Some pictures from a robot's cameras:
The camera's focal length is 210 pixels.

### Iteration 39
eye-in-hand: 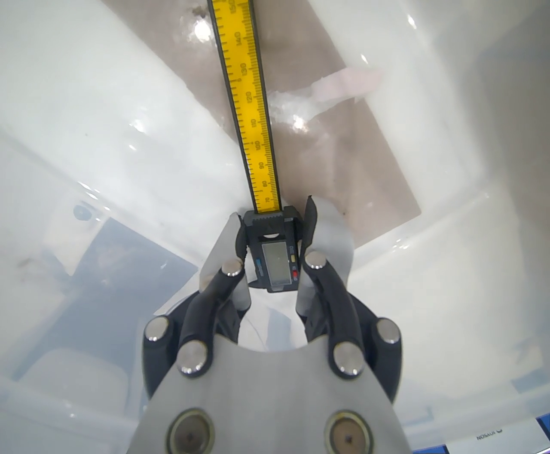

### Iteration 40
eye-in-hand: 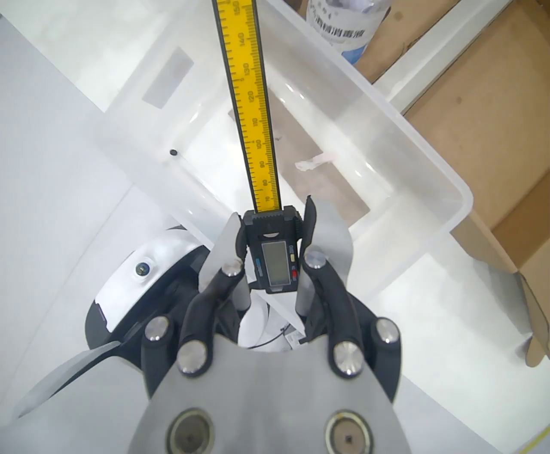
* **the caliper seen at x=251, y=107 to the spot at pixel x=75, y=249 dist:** 1482 millimeters
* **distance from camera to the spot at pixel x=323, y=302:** 73 millimeters
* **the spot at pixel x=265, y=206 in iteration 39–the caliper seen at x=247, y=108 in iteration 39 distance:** 48 millimeters
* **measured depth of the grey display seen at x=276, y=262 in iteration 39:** 127 millimeters
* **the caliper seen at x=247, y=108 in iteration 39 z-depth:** 85 millimeters
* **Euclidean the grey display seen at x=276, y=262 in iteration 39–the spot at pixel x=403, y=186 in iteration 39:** 85 millimeters
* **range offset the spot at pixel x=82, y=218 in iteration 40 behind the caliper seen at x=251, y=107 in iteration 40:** 957 millimeters
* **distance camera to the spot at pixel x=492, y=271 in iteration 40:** 273 millimeters
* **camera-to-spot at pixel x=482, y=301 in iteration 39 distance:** 189 millimeters
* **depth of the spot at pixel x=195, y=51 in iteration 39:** 79 millimeters
